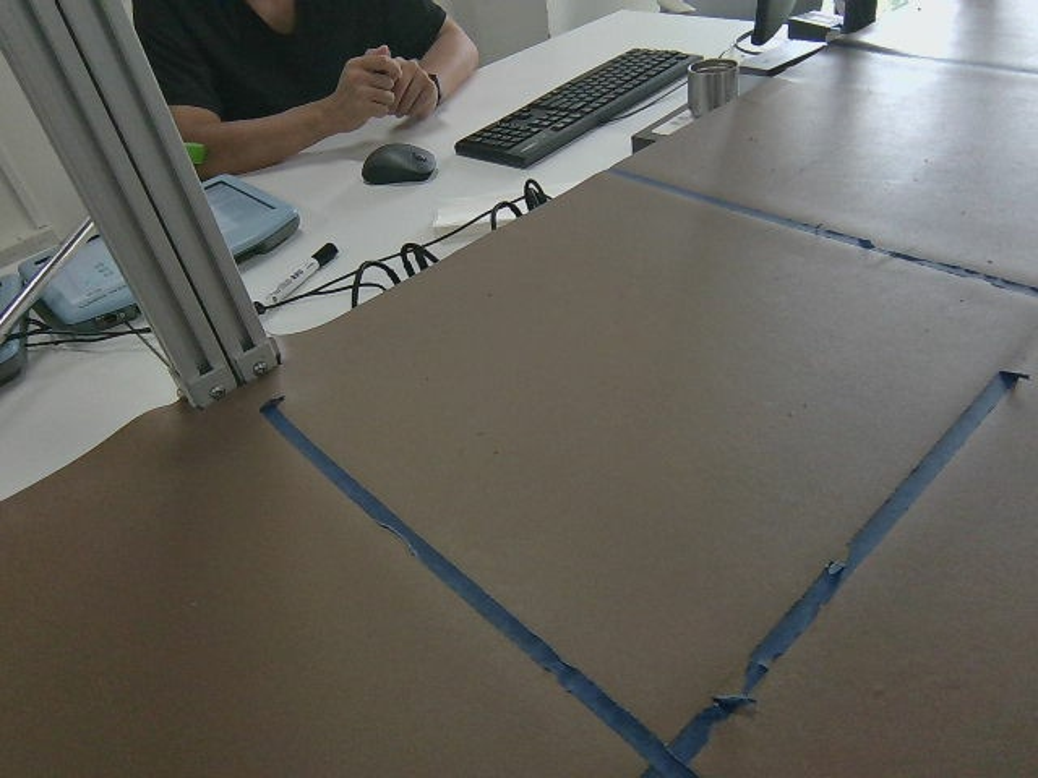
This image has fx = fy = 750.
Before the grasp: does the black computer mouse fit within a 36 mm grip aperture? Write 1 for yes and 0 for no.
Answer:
0
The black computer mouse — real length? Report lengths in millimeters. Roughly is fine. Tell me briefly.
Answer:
My estimate is 96 mm.
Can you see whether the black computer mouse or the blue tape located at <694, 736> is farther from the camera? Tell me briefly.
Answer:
the black computer mouse
